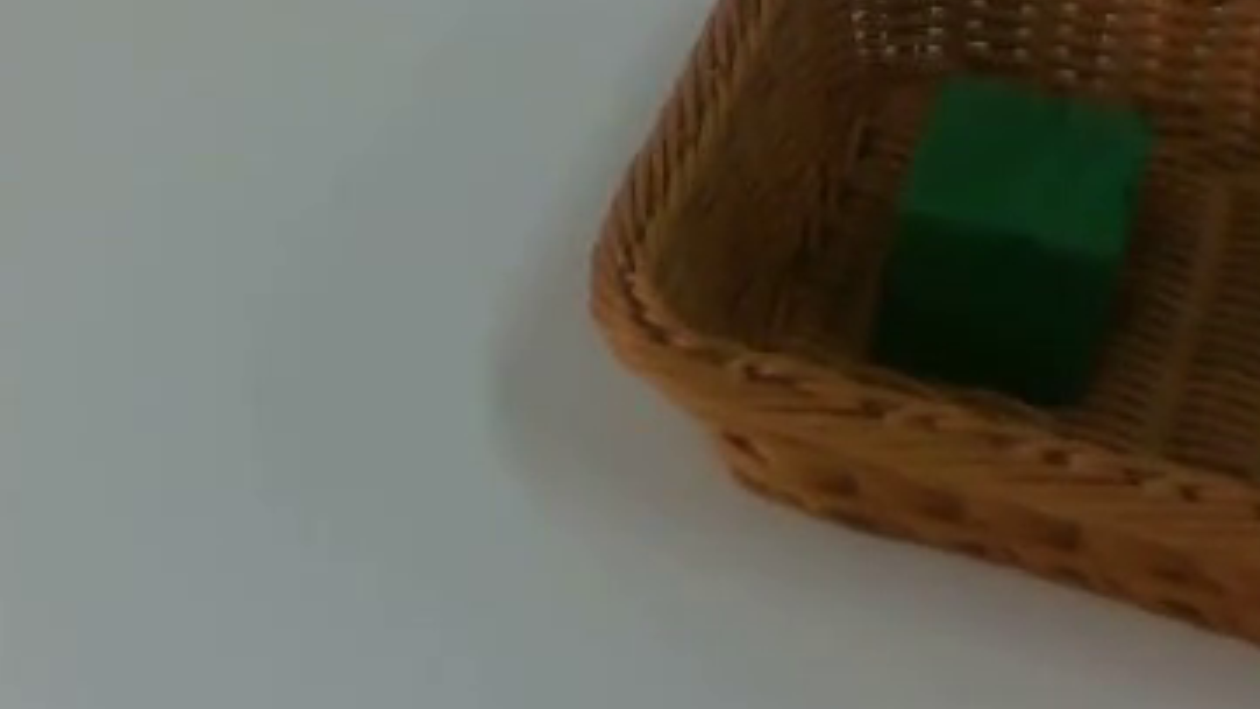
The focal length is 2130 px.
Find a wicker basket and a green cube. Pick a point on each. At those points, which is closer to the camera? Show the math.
Wicker basket: pixel (1191, 12), depth ≈ 53.3 cm
Green cube: pixel (1020, 190), depth ≈ 47.0 cm
Comparison: 47.0 < 53.3
Answer: green cube
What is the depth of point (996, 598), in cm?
47.6
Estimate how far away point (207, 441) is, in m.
0.514
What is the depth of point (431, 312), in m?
0.539
